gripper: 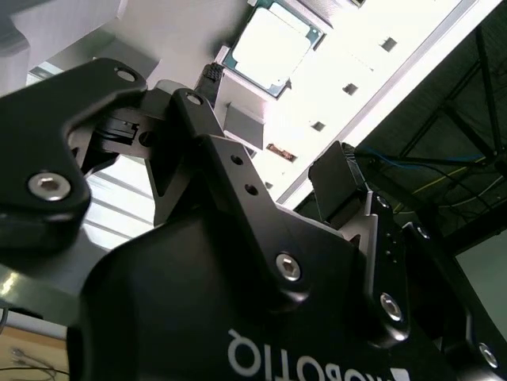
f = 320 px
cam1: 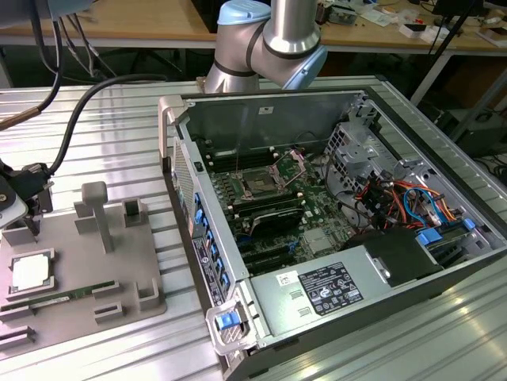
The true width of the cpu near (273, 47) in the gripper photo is 4.3 cm.
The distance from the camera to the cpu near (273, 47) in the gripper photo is 21.1 cm.
